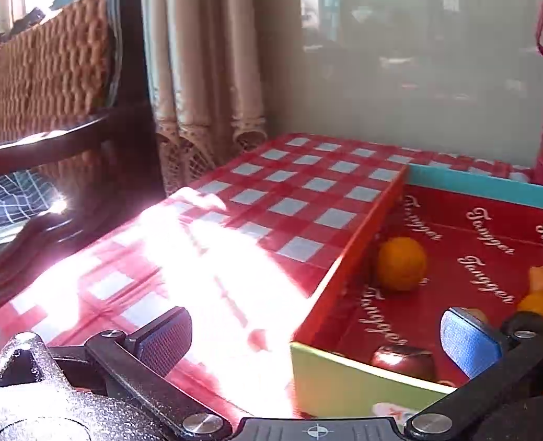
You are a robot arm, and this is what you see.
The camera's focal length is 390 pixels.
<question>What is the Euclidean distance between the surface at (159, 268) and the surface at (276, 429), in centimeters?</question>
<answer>About 28.2 centimeters, straight-line.</answer>
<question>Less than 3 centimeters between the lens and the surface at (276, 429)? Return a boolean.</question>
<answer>False</answer>
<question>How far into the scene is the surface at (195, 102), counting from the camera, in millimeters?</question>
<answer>About 610 millimeters from the camera.</answer>
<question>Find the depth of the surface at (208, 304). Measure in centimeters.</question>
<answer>About 28.0 centimeters.</answer>
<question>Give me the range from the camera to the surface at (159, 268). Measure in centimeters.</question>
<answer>Its depth is about 32.6 centimeters.</answer>
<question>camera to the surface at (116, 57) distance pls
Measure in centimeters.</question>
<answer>Maybe 68.6 centimeters.</answer>
